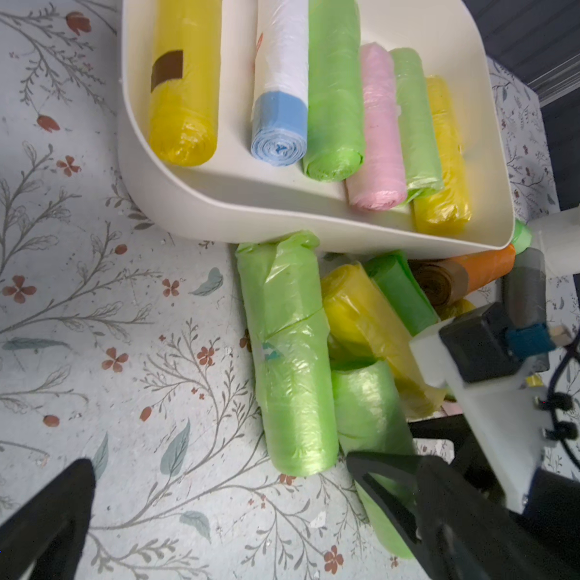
### Sideways and up-down adjustment to point the claw at the storage box near (x=241, y=211)? (in millimeters) Write numbers in words.
Five millimetres to the left; forty-six millimetres up.

### How far must the jaws travel forward to reach the level of the storage box near (x=241, y=211)? (in millimeters) Write numbers in words.
One hundred three millimetres.

